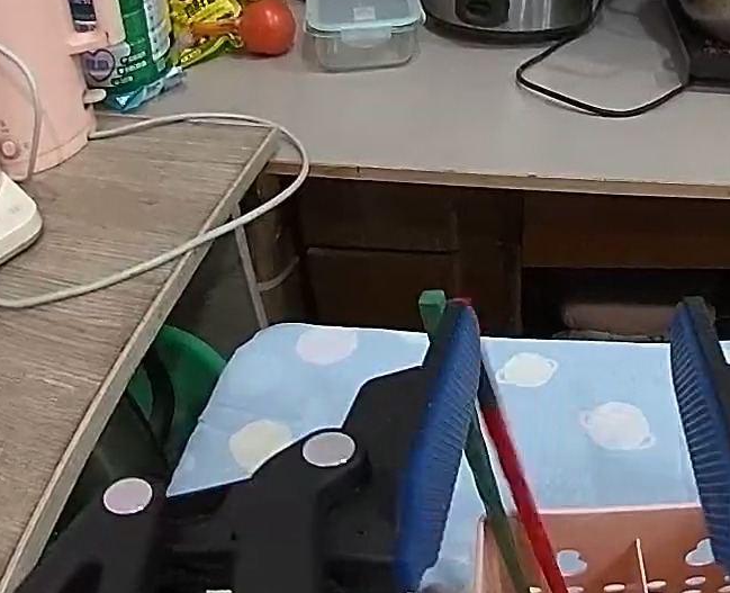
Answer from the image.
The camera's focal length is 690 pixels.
Is the spot at (382, 473) more remote from the camera than the spot at (86, 223)?
1) No 2) Yes
Answer:
1
From the camera, how far is the spot at (6, 111)?
1) 177.1 cm 2) 102.8 cm 3) 59.7 cm
Answer:
3
checking depth order, the spot at (567, 324) or the spot at (137, 242) nearer the camera?
1) the spot at (567, 324) 2) the spot at (137, 242)
Answer:
2
Give me the difference in range between the spot at (143, 30) and the spot at (325, 359), the first being farther.
1) 43.6 cm 2) 21.3 cm
Answer:
2
Roughly how far is the spot at (86, 223) from the spot at (382, 473) in the actual scene?
1) 27.3 cm 2) 111.3 cm 3) 55.1 cm 4) 13.5 cm
Answer:
3
How far off is the spot at (137, 242) from the spot at (567, 324)?
1) 444.4 cm 2) 141.4 cm 3) 250.7 cm 4) 79.8 cm
Answer:
4
Please determine how far apart the spot at (325, 359) and the spot at (6, 111) are.
1) 19.0 cm 2) 38.9 cm 3) 79.9 cm 4) 9.2 cm
Answer:
2
